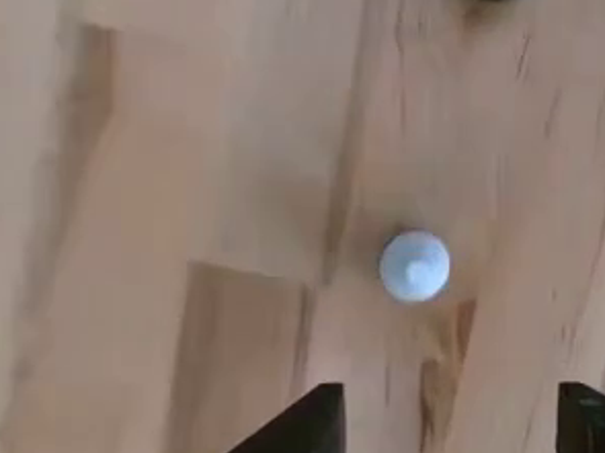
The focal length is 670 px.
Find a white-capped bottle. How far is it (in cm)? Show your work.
Location: (415, 267)
Endpoints: (378, 266), (450, 266)
Apparent size = 450 - 378 = 72 px
True size ~ 1.9 cm
Distance from the camera = focal length * true size / apparent size = 670 * 1.9 / 72 = 17.7 cm
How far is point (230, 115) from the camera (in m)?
0.201
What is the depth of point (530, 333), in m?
0.210
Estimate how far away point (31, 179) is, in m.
0.203
